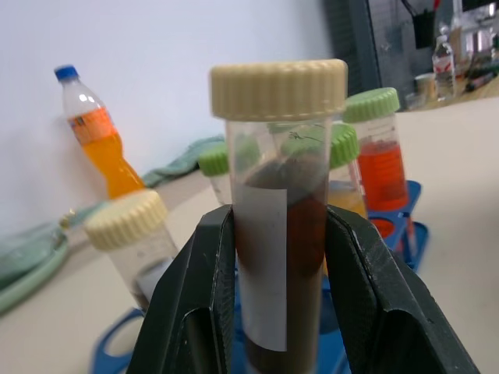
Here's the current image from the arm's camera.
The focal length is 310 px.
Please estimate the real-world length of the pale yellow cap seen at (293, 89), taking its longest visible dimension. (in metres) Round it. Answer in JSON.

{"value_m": 0.03}

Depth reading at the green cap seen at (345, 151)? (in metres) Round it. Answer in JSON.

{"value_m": 0.13}

